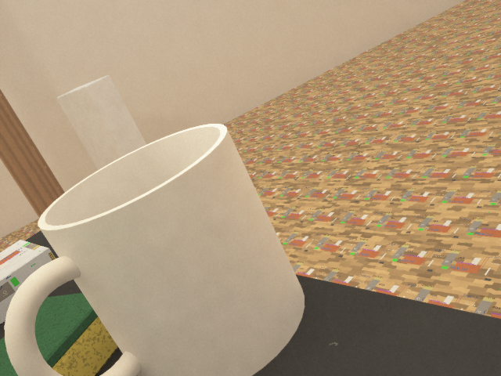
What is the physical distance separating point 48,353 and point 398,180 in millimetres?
1697

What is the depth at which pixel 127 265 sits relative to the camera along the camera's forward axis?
181 mm

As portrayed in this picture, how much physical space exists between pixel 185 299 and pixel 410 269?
1.236 m

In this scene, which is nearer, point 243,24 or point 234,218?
point 234,218

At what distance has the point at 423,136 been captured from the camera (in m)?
2.054

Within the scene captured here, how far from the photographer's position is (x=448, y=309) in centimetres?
19.1

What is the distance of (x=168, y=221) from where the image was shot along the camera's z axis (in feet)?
0.585

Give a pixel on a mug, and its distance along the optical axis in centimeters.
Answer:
[167, 263], 18.2 centimeters

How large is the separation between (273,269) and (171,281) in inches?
1.87

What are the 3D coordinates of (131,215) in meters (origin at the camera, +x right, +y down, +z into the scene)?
(-0.042, 0.009, 0.174)

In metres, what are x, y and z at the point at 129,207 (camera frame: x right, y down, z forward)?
(-0.042, 0.007, 0.173)

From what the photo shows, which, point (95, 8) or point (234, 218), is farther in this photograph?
point (95, 8)

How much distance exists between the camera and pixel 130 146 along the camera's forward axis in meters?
2.321

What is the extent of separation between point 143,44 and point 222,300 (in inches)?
142.37

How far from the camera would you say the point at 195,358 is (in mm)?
197

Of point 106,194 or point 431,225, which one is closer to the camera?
point 106,194

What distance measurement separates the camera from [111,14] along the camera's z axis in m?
3.456

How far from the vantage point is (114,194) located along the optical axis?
252 millimetres
